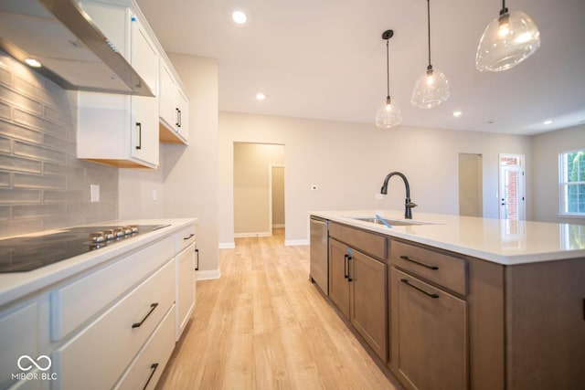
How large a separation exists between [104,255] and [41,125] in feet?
3.21

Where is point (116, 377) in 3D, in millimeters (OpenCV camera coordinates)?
(-635, 660, 732)

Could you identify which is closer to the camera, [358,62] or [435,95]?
[435,95]

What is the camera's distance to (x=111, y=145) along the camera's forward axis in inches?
51.5

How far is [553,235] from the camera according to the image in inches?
35.6

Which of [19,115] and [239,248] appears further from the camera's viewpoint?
[239,248]

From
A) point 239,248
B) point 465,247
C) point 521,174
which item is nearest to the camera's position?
point 465,247

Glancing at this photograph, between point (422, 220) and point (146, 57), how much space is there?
2401 millimetres

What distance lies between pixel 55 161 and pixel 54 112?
0.27 metres

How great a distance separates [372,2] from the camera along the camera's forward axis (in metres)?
1.81

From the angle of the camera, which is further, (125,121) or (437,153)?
(437,153)

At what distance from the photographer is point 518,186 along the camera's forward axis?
19.5ft

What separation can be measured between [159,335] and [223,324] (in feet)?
2.27

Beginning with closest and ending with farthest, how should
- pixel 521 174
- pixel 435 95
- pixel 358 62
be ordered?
pixel 435 95 → pixel 358 62 → pixel 521 174

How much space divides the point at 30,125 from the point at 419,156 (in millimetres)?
6363

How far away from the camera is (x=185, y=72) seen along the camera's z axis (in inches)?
99.1

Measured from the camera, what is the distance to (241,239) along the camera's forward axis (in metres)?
5.10

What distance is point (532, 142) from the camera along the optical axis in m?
6.01

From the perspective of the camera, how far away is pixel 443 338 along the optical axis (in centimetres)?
81

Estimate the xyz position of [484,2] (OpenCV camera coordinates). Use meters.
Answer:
(1.74, -1.74, 1.83)

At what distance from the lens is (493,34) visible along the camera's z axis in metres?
1.27

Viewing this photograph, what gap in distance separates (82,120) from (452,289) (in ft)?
7.09

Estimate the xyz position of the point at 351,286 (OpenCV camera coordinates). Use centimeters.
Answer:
(44, 69, 152)
